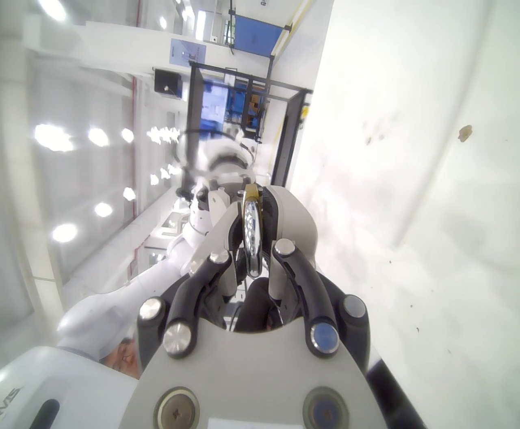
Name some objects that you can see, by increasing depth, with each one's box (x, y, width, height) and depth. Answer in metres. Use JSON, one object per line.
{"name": "brown crumb", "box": [458, 125, 14, 18], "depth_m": 0.154}
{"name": "black metal frame", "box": [180, 56, 133, 141], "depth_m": 1.097}
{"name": "blue panel", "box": [234, 15, 49, 42], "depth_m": 2.754}
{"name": "blue poster", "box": [169, 39, 37, 28], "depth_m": 3.132}

